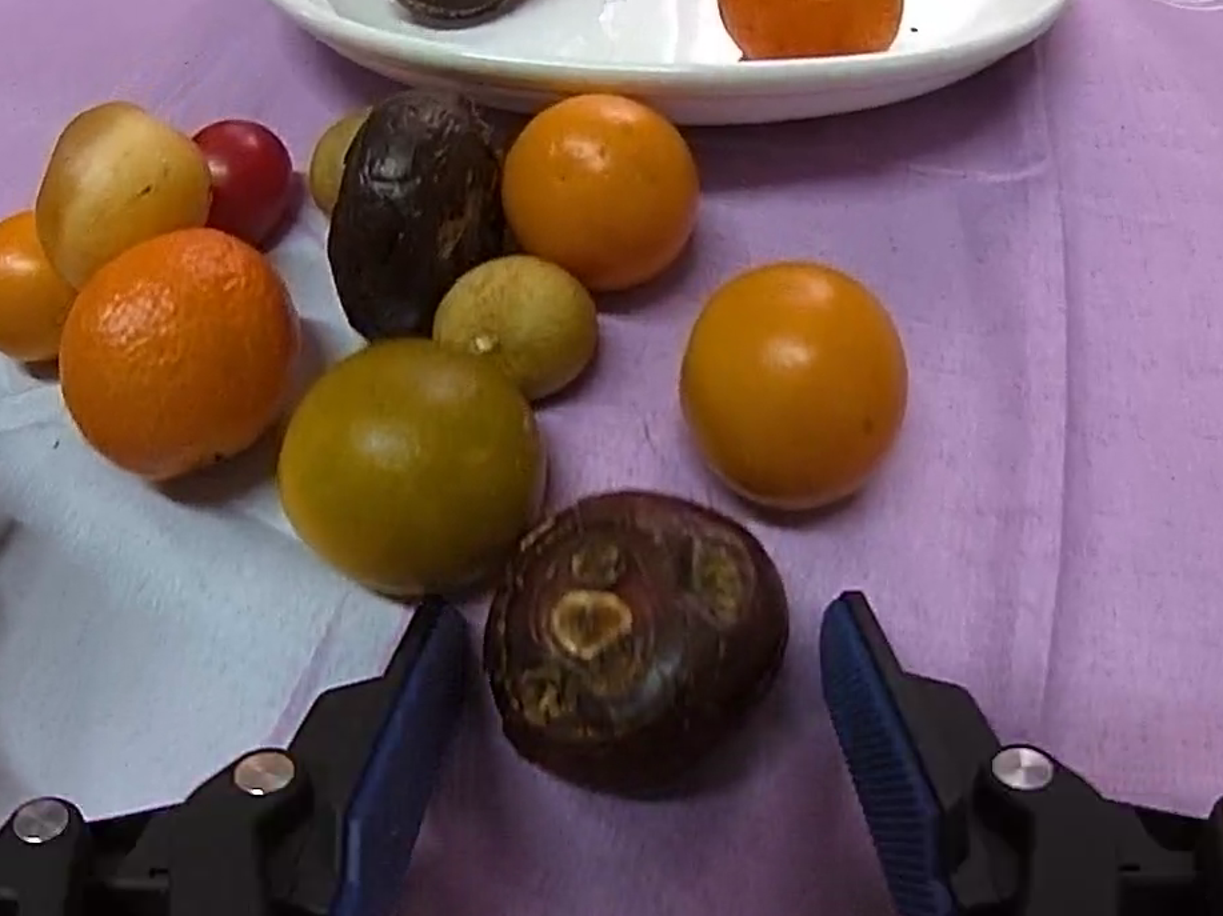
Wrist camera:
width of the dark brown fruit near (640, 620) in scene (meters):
0.038
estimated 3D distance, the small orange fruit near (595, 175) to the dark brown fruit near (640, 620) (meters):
0.076
